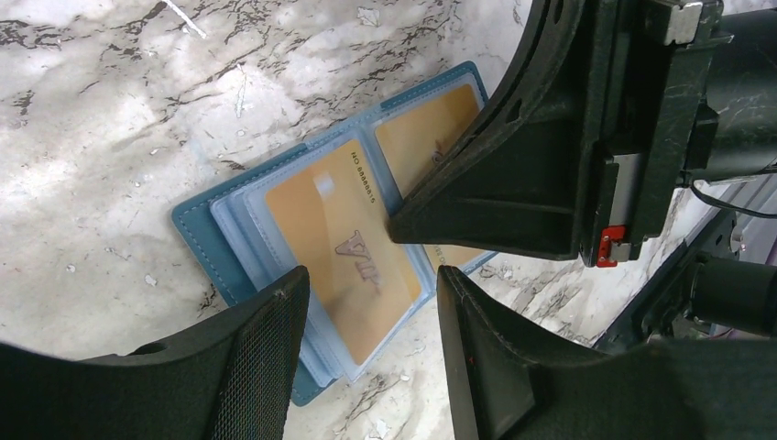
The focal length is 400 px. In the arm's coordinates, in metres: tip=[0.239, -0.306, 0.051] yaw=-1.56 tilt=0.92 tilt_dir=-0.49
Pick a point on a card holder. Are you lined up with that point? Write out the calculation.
Card holder: pixel (357, 167)
Where the gripper would land if it went straight down: (340, 262)
Offset right in the picture ≈ 0.009 m
Offset up in the picture ≈ 0.041 m
Picture right, in the arm's axes = (cos(yaw), sin(yaw)) = (cos(-1.56), sin(-1.56)) = (0.011, -1.000)
Picture up, in the arm's axes = (-sin(yaw), cos(yaw)) = (1.000, 0.011)
Move = offset right * picture right + offset up * picture up = 0.009 * (0.011, -1.000) + 0.041 * (1.000, 0.011) = (0.041, -0.009) m
Goal = tip + move = (0.239, -0.306) + (0.041, -0.009) = (0.280, -0.315) m
Distance to move = sqrt(0.041^2 + (-0.009)^2) = 0.042 m
Lined up (within 0.02 m)? 0.042 >= 0.02, so no
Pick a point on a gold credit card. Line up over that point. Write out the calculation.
Gold credit card: pixel (327, 208)
Where the gripper would land if it went straight down: (340, 262)
Offset right in the picture ≈ -0.006 m
Offset up in the picture ≈ 0.023 m
Picture right, in the arm's axes = (cos(yaw), sin(yaw)) = (cos(-1.56), sin(-1.56)) = (0.011, -1.000)
Picture up, in the arm's axes = (-sin(yaw), cos(yaw)) = (1.000, 0.011)
Move = offset right * picture right + offset up * picture up = -0.006 * (0.011, -1.000) + 0.023 * (1.000, 0.011) = (0.023, 0.006) m
Goal = tip + move = (0.239, -0.306) + (0.023, 0.006) = (0.262, -0.300) m
Distance to move = sqrt(0.023^2 + 0.006^2) = 0.024 m
Lined up before moving (within 0.02 m)? 0.024 >= 0.02, so no
